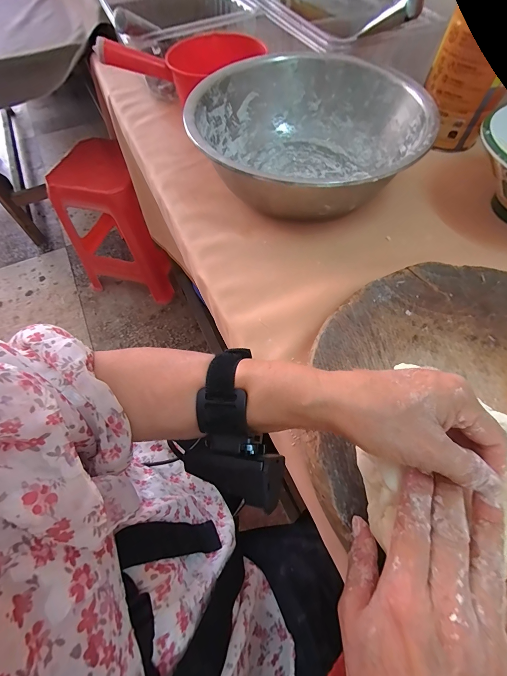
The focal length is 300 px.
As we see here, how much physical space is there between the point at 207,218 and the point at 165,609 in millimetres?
453

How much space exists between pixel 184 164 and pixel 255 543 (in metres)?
0.63

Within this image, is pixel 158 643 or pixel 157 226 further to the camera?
pixel 157 226

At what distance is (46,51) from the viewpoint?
79.8 cm

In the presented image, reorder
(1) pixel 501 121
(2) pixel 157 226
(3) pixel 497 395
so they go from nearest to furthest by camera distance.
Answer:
(3) pixel 497 395 → (1) pixel 501 121 → (2) pixel 157 226

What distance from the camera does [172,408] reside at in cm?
21.2

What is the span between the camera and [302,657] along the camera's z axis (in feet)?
1.11

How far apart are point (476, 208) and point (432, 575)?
0.52 m

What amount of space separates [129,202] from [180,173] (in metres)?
0.54

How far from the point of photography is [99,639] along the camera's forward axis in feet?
0.51

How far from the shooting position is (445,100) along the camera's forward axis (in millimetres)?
487

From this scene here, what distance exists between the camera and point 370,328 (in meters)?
0.32

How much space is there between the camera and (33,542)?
6.22 inches

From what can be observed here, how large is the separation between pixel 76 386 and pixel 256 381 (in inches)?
4.69

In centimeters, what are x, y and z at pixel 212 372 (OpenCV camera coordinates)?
(-2.9, 2.4, 21.4)

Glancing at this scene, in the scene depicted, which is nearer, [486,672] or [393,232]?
[486,672]

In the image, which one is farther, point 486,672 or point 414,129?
point 414,129

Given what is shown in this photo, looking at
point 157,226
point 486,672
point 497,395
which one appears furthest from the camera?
point 157,226

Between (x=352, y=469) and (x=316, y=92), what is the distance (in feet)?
2.04

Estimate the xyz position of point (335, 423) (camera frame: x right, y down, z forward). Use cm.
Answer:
(5.0, 5.2, 18.1)

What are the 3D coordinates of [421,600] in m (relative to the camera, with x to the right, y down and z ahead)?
(0.088, 0.137, 0.155)

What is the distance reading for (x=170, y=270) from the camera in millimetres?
1192

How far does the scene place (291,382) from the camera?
192mm
